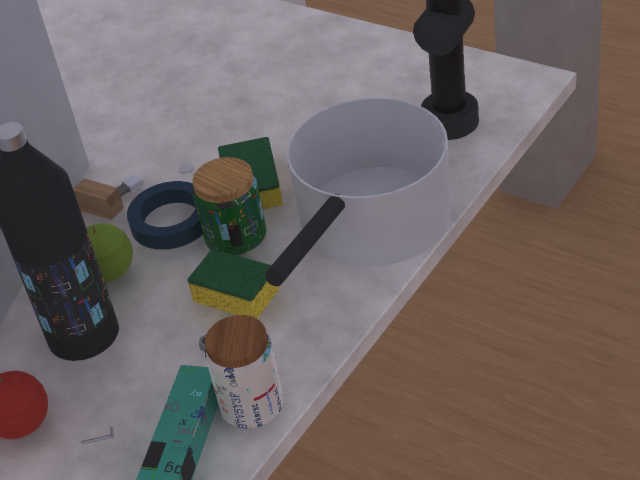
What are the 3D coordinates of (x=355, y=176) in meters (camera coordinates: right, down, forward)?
(0.048, -0.085, 1.622)

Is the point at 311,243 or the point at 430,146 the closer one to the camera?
the point at 311,243

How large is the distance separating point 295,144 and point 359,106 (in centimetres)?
10.5

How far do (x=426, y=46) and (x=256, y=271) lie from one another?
38.2cm

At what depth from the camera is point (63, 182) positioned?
51.32 inches

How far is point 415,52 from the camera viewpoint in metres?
1.830

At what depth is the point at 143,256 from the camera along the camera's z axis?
5.120 feet

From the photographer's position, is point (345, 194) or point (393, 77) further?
point (393, 77)

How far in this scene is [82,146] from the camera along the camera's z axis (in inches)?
66.65

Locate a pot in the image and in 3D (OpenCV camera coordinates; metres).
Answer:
(367, 166), at (0.064, -0.099, 1.630)

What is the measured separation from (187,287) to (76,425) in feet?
0.775

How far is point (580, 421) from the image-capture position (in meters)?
2.442

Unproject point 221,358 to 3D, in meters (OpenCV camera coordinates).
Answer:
(-0.102, 0.123, 1.253)

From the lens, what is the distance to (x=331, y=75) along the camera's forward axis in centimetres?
181.2

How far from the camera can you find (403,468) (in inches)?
94.88

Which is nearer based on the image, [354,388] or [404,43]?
[404,43]

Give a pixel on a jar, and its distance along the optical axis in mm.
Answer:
(229, 205), 1480 mm

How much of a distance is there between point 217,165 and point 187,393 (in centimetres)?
32.4

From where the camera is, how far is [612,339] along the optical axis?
8.508 feet
